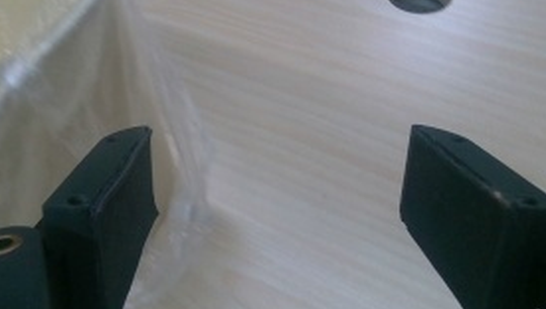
> Looking at this photo, what's the depth of point 440,193?
Depth: 3.6 inches.
> what is the distance from camera to point 396,76 minus the distance to point 222,258
Roughly 2.5 inches farther from the camera.
> Say whether point 307,173 is located less than 5.3 inches from the camera that shot this.
no
> Say the depth of point 465,159.
Maybe 3.4 inches.
> quick q: point 56,98 farther from cam than point 477,214?
yes
